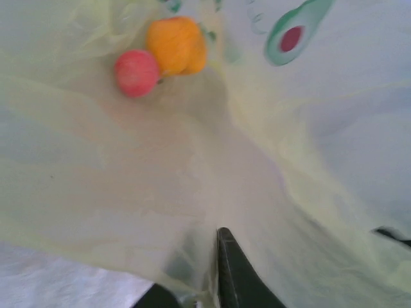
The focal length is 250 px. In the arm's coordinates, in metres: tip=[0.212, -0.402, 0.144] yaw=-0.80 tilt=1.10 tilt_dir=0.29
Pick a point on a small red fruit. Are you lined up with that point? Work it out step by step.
Small red fruit: pixel (136, 72)
Going straight down, the gripper lands at: (87, 255)
Gap right in the image ≈ 0.003 m
Gap up in the image ≈ 0.153 m
Image right, in the arm's axes = (cos(yaw), sin(yaw)) = (cos(-0.80), sin(-0.80)) = (0.697, -0.717)
Image up, in the arm's axes = (-sin(yaw), cos(yaw)) = (0.717, 0.697)
Move = gap right × image right + gap up × image up = 0.003 × (0.697, -0.717) + 0.153 × (0.717, 0.697) = (0.112, 0.104) m
Target = tip + move = (0.212, -0.402) + (0.112, 0.104) = (0.324, -0.298) m
Length of the move = √(0.112² + 0.104²) = 0.153 m
Lined up (within 0.02 m)? 0.153 ≥ 0.02, so no
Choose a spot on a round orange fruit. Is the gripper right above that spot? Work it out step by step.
Round orange fruit: pixel (176, 45)
Going straight down, the gripper lands at: (87, 255)
Gap right in the image ≈ 0.032 m
Gap up in the image ≈ 0.194 m
Image right, in the arm's axes = (cos(yaw), sin(yaw)) = (cos(-0.80), sin(-0.80)) = (0.697, -0.717)
Image up, in the arm's axes = (-sin(yaw), cos(yaw)) = (0.717, 0.697)
Move = gap right × image right + gap up × image up = 0.032 × (0.697, -0.717) + 0.194 × (0.717, 0.697) = (0.161, 0.112) m
Target = tip + move = (0.212, -0.402) + (0.161, 0.112) = (0.373, -0.290) m
Length of the move = √(0.161² + 0.112²) = 0.196 m
Lined up (within 0.02 m)? 0.196 ≥ 0.02, so no
